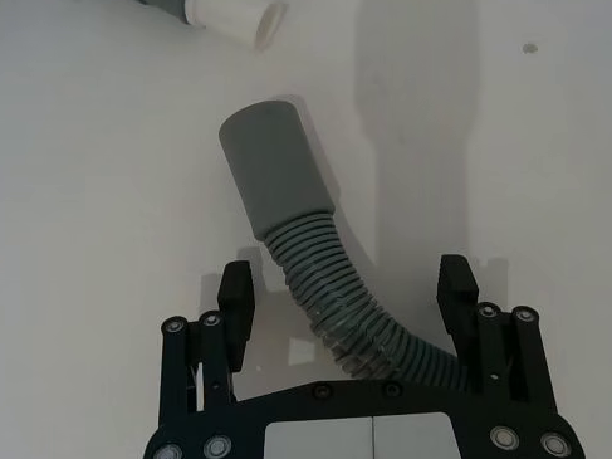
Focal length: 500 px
the surface at x=160, y=126 depth from viewpoint:
177 mm.
sensor-to-surface at x=200, y=157 distance:
175 mm.
Distance (the surface at x=54, y=419, the surface at x=28, y=167):
88 mm.
Euclidean the surface at x=163, y=269–the surface at x=239, y=107:
62 mm.
the surface at x=28, y=167 distance to camera:
182 mm.
the surface at x=200, y=157 distance from the surface at x=160, y=126:
19 mm.
